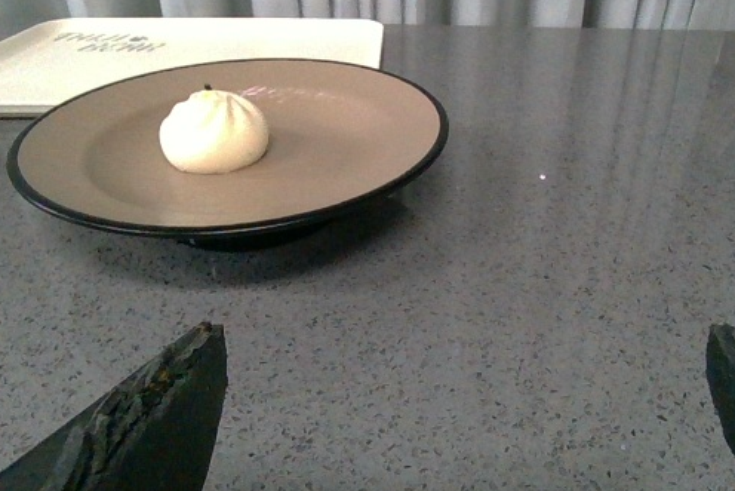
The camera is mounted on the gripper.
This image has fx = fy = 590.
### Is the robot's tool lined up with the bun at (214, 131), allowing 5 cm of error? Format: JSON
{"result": false}

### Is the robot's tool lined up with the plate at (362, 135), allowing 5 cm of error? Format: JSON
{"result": false}

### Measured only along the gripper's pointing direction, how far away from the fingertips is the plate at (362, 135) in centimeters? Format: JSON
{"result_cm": 25.7}

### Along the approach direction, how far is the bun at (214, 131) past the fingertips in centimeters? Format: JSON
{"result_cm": 21.2}

